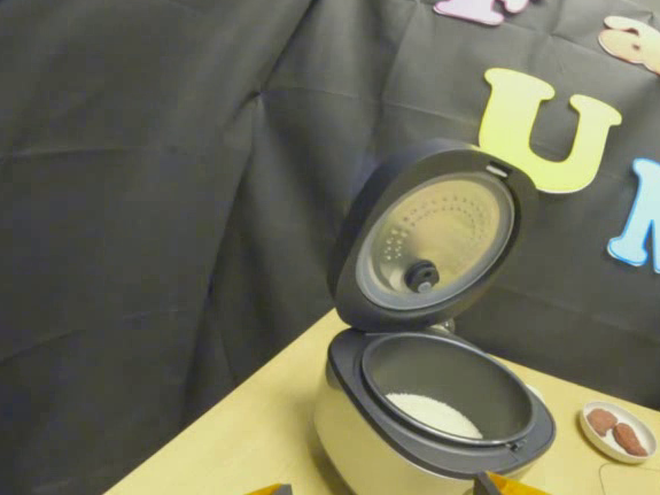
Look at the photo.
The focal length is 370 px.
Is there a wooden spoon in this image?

nope

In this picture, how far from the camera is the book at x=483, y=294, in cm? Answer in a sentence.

I'd need a view that shows the book, and this one doesn't.

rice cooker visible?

yep

